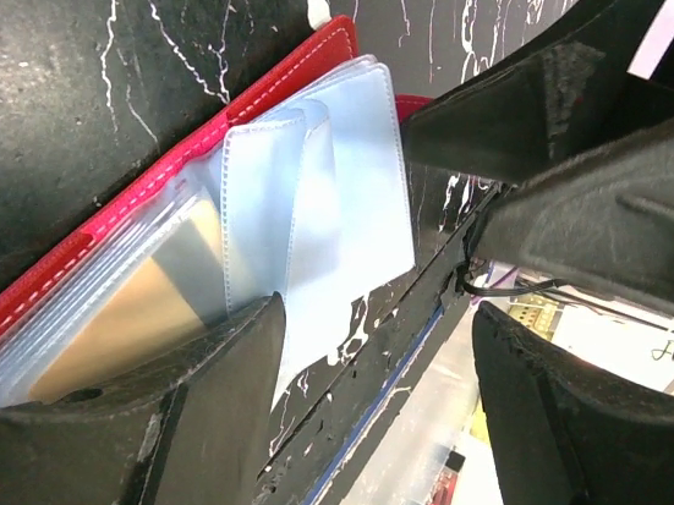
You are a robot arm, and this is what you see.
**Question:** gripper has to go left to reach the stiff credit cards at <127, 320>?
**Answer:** yes

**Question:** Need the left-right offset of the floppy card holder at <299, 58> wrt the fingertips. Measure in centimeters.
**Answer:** 2.2 cm left

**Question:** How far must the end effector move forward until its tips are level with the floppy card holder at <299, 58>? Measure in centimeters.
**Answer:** 4.8 cm

